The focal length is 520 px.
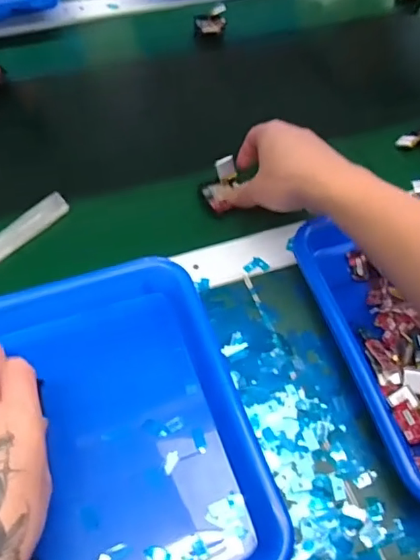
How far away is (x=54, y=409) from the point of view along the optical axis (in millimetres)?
377

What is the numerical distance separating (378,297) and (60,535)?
0.959ft

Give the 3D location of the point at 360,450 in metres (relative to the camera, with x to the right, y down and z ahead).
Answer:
(0.109, 0.124, 0.367)

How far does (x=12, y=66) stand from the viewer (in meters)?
0.65

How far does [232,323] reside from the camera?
424 mm

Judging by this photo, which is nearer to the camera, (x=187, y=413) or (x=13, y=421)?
(x=13, y=421)

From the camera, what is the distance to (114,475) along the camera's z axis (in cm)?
35.9

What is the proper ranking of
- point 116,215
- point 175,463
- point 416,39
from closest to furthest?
point 175,463, point 116,215, point 416,39

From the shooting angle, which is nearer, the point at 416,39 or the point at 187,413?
the point at 187,413

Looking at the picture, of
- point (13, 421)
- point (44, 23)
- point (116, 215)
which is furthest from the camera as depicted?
point (44, 23)

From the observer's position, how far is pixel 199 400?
0.38 m

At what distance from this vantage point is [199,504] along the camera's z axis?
0.34m

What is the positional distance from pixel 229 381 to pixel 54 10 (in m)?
0.55

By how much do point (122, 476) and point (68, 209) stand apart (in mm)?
251

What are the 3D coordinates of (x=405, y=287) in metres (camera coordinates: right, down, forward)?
(0.131, 0.006, 0.341)

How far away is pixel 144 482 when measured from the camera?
1.169 ft

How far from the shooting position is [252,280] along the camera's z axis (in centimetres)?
45.0

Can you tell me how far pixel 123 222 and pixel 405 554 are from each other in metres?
0.36

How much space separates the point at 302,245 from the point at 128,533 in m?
0.26

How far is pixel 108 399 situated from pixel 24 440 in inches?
3.69

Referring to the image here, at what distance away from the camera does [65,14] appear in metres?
0.68

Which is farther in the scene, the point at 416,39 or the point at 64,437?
the point at 416,39

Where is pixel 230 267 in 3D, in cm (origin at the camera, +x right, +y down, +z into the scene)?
(1.8, -1.0, 45.6)
